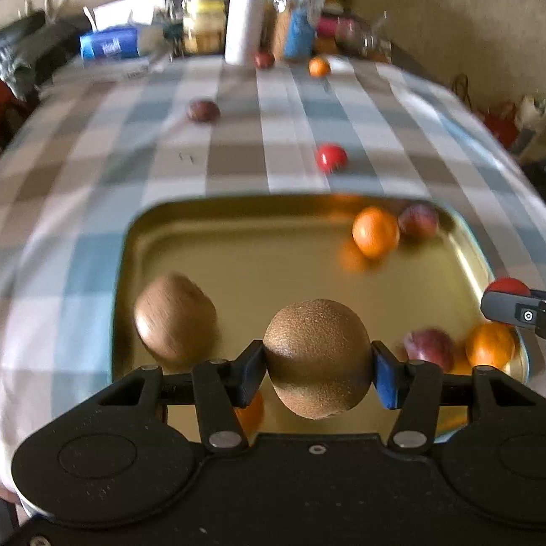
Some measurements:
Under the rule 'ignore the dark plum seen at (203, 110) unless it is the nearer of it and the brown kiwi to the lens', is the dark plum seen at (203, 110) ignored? yes
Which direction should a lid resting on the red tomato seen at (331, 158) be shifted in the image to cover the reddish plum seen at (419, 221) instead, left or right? right
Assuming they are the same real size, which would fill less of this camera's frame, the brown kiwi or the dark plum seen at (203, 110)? the dark plum
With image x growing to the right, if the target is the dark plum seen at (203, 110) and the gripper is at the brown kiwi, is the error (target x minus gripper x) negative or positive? negative
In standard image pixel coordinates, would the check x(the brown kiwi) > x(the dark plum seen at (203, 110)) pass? yes
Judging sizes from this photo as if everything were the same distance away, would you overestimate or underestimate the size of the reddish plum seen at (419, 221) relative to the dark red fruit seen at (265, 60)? overestimate
